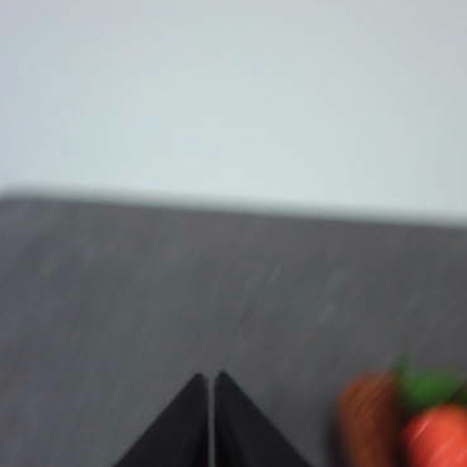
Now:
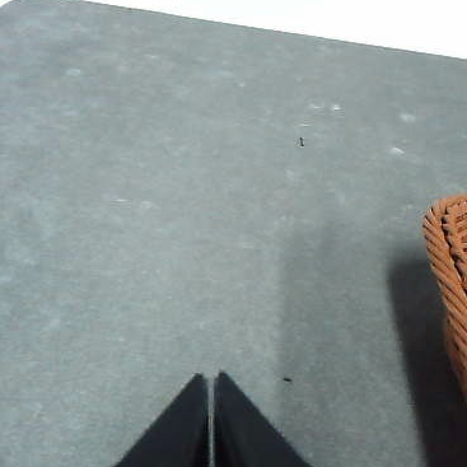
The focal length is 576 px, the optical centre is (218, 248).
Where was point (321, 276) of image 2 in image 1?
hidden
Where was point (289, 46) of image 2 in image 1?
[230, 219]
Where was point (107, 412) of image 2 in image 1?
out of view
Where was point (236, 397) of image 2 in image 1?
on the gripper
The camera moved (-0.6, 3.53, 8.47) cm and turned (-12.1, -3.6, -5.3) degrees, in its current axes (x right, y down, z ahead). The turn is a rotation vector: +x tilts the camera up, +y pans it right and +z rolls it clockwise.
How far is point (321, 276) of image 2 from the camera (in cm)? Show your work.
Same point in image 1: hidden, so can't triangulate
Estimated depth ≈ 33.9 cm
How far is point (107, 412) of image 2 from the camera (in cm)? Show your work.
Same point in image 1: out of view, so can't triangulate
Estimated depth ≈ 24.9 cm
